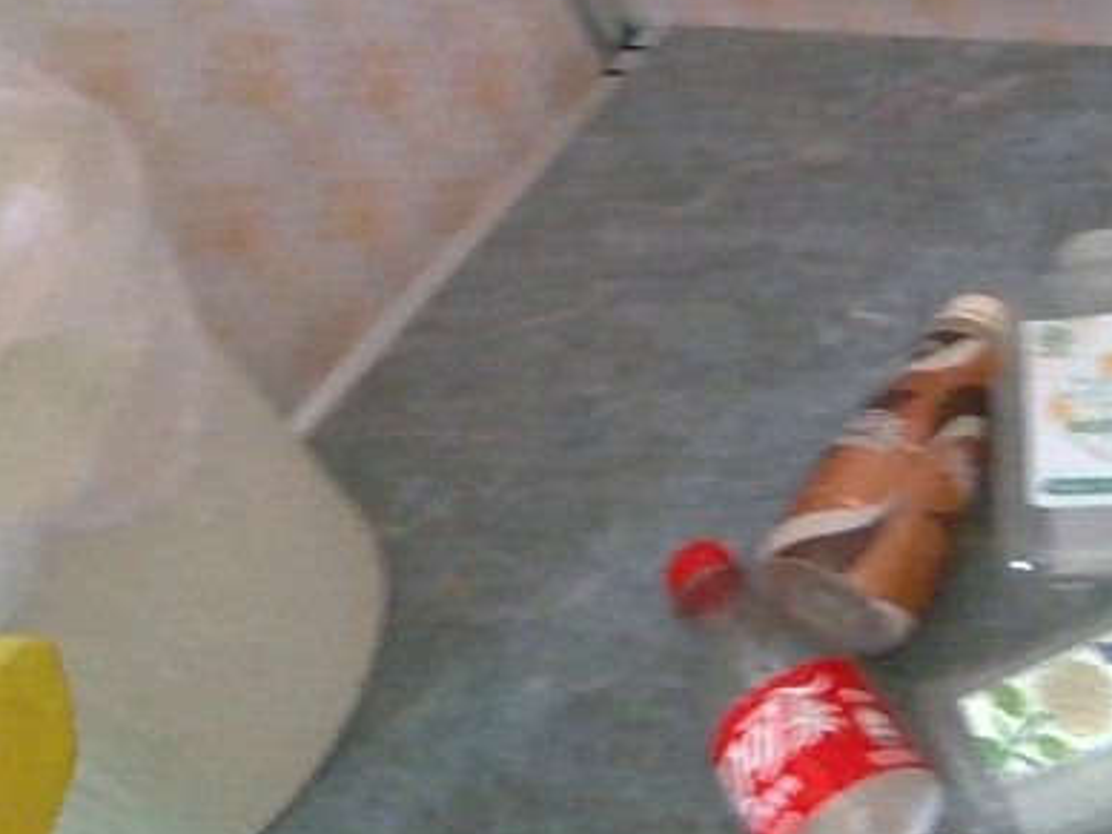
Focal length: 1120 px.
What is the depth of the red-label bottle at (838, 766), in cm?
35.3
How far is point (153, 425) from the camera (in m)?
0.388
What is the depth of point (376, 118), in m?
0.777
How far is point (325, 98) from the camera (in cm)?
74.6
